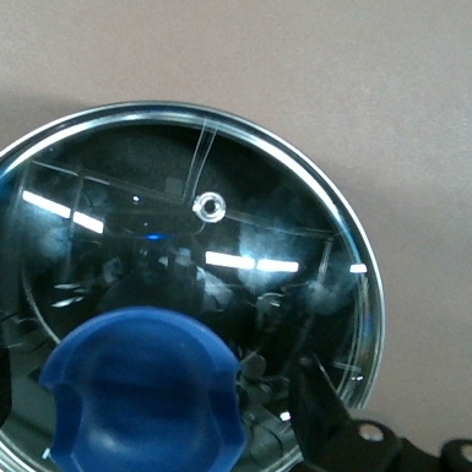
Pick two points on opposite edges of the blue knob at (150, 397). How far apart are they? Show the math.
True span ≈ 5.2 cm
Endpoints: (54, 397), (237, 397)
Span in the image = 237 - 54 = 183 px
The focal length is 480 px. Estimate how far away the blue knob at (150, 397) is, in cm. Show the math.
Depth = focal length * true span / span in the image = 480 * 5.2 / 183 = 13.6 cm
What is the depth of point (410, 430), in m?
0.28
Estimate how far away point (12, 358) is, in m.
0.20
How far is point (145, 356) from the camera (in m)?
0.13
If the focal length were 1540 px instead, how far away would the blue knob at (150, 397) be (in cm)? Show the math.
Depth = focal length * true span / span in the image = 1540 * 5.2 / 183 = 43.8 cm
